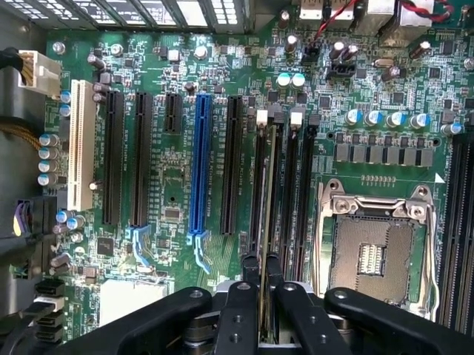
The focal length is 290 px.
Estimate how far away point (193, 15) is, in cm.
17.4
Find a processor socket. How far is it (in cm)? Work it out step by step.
Position in the image: (370, 251)
Edges: (314, 244), (434, 252)
Size in pixels = sqrt((434 - 314)^2 + (252 - 244)^2) = 120 px
Real size: about 7.7 cm
Distance from the camera = focal length * real size / size in pixels = 290 * 7.7 / 120 = 18.6 cm
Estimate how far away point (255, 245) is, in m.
0.20
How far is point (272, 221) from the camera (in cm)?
19.3
